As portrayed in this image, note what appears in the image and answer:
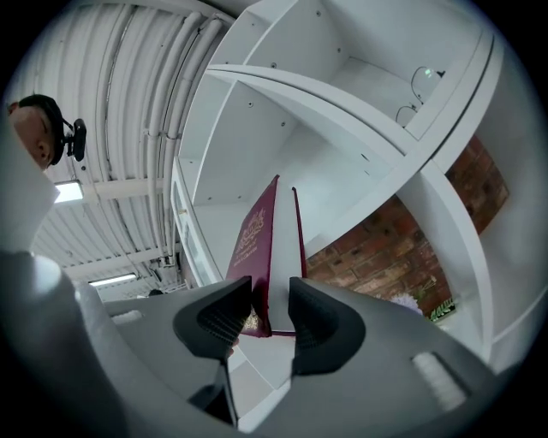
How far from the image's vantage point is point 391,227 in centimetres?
28.9

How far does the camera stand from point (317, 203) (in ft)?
1.194

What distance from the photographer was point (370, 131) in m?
0.084

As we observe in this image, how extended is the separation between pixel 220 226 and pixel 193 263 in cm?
24.5

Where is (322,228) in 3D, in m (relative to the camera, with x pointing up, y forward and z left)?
(-0.035, 0.364, -0.146)

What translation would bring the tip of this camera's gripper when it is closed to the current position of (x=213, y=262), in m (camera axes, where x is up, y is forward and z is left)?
(-0.071, 0.221, 0.155)

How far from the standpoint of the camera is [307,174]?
0.369 metres

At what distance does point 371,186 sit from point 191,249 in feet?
2.146

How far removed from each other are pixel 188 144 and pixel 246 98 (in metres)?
0.416

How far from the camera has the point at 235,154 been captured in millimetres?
339

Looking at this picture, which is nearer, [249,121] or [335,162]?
[249,121]

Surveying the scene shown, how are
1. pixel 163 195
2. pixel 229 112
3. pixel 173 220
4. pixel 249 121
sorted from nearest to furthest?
pixel 229 112 → pixel 249 121 → pixel 163 195 → pixel 173 220

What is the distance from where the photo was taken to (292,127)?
357 millimetres

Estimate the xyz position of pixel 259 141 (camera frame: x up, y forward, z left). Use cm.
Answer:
(22.0, 34.5, 3.9)

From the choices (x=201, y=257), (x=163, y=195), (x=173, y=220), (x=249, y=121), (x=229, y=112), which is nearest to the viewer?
(x=229, y=112)

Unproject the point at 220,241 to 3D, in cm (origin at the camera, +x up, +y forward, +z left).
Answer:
(-7.6, 37.8, 16.0)

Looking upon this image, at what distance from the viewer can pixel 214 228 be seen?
0.396 metres

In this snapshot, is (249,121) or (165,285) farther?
(165,285)

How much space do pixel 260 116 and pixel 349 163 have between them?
0.836 feet

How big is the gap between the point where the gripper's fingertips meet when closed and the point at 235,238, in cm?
33.3

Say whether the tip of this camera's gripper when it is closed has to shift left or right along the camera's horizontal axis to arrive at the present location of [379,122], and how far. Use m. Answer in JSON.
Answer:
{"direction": "right", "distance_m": 0.099}

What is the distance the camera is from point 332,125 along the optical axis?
0.122m

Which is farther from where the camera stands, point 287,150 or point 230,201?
point 230,201

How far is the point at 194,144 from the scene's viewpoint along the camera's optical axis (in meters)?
0.495

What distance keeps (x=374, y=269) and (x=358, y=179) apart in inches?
11.28

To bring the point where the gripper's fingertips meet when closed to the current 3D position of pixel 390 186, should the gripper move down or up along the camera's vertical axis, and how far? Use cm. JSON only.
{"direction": "up", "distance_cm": 7.8}

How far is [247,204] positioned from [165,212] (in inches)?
59.59
